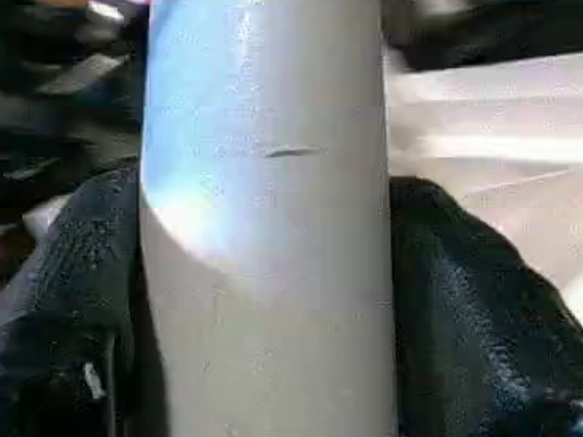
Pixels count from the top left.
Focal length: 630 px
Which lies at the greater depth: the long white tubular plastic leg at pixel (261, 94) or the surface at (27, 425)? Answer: long white tubular plastic leg at pixel (261, 94)
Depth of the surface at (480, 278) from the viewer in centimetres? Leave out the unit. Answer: 8.0
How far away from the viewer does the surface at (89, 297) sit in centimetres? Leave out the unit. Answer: 7.4
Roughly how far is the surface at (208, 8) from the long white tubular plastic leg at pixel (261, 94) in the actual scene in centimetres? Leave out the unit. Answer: 1.7
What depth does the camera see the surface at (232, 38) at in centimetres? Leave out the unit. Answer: 8.8
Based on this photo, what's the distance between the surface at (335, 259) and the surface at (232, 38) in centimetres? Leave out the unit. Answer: 3.4
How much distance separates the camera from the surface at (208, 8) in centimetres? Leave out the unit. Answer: 9.0
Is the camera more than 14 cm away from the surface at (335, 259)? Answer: no
